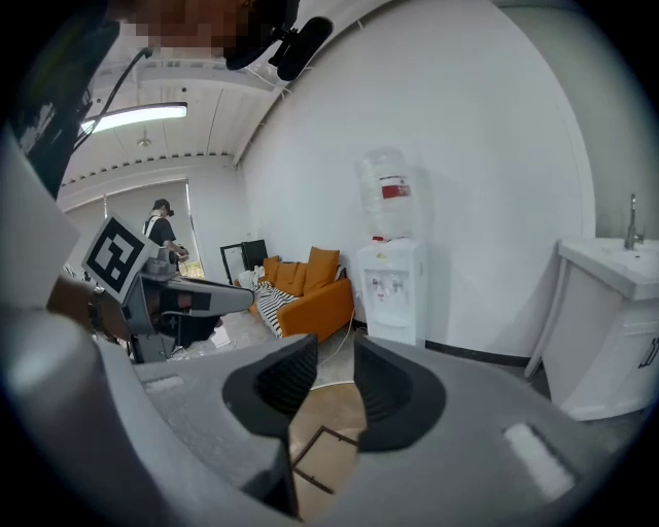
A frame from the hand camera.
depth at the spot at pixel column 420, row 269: 71cm
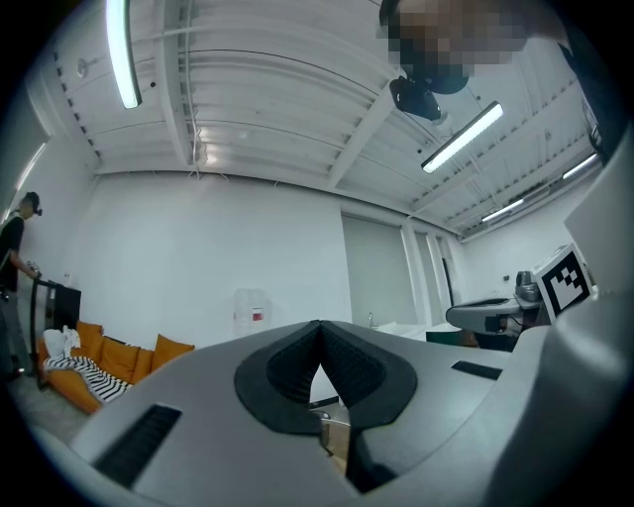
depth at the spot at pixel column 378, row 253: 249cm
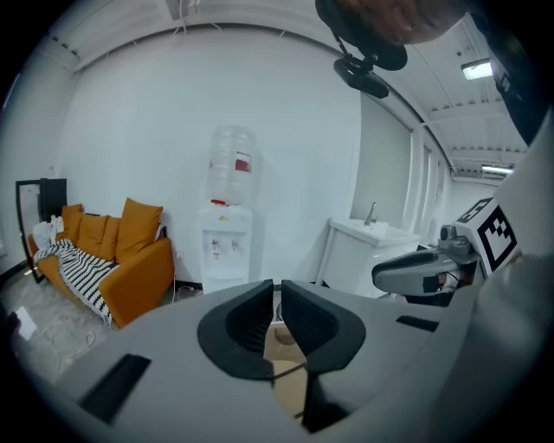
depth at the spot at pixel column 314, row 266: 128cm
